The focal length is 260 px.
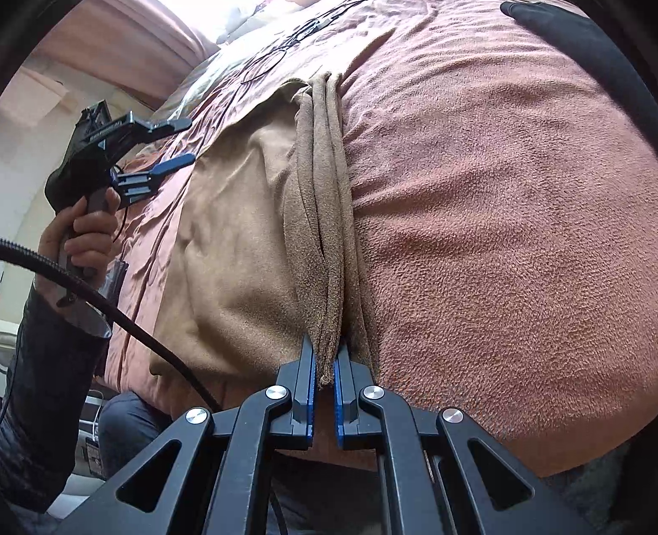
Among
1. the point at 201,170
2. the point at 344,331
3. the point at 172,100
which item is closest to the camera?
the point at 344,331

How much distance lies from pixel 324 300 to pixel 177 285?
0.197 m

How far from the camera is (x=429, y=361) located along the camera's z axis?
12.3 centimetres

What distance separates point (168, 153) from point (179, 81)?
3.021 ft

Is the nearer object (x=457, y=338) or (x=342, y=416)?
(x=342, y=416)

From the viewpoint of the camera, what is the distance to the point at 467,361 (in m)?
0.111

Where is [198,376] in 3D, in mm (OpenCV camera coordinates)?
(-114, 95, 196)

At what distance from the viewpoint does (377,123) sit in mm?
208

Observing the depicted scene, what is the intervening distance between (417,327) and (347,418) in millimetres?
74

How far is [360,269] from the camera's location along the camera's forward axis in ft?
0.538

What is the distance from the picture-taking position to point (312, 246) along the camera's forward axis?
14.4 cm

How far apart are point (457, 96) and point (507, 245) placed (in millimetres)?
141

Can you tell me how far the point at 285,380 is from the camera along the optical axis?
9.1cm

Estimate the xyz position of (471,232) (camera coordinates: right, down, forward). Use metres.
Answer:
(0.080, -0.020, 0.131)

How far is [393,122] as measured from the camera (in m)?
0.196

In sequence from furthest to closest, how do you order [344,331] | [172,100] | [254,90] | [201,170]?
[172,100] > [254,90] > [201,170] > [344,331]

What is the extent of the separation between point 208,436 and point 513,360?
0.130 m

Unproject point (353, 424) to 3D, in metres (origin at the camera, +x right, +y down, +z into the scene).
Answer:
(0.008, 0.049, 0.072)

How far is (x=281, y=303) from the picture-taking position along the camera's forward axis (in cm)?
16.2

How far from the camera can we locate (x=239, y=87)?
1.881 ft

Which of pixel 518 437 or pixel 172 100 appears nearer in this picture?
pixel 518 437

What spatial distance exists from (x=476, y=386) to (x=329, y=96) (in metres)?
0.261
